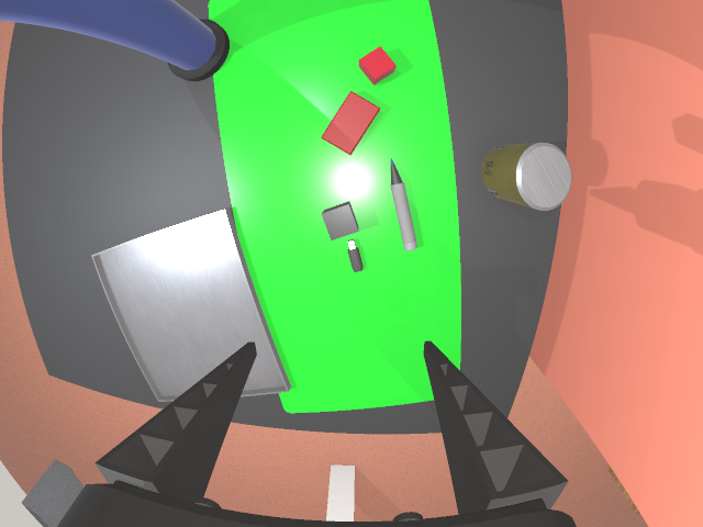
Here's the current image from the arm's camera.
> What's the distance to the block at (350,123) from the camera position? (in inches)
14.7 in
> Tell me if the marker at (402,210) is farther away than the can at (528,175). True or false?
true
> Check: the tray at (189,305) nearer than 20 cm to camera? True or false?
false
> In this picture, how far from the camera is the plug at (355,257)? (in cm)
43.3 cm
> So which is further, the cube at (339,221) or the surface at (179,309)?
the surface at (179,309)
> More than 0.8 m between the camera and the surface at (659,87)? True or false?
false
